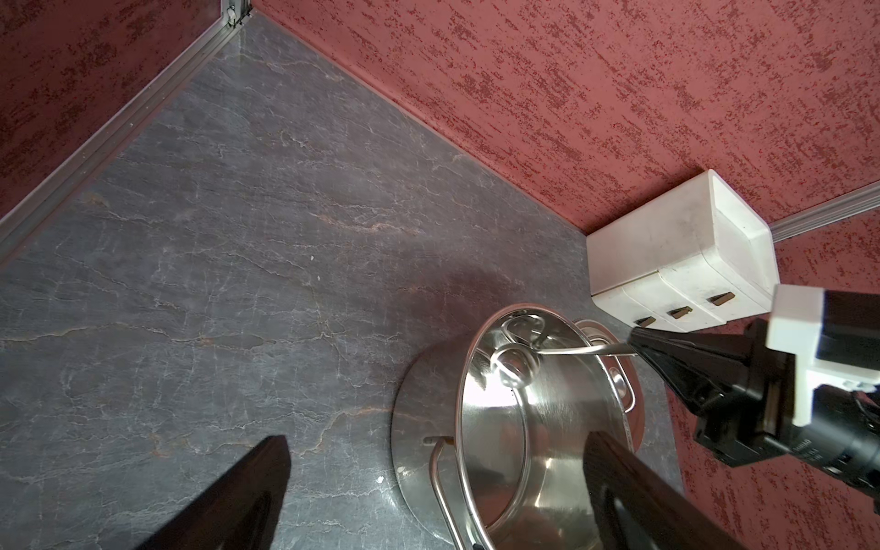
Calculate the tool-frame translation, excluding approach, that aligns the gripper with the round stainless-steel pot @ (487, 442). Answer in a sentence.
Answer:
You'd move 77 mm right and 335 mm down.
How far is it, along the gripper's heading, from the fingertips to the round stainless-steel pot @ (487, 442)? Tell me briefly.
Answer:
246 mm more.
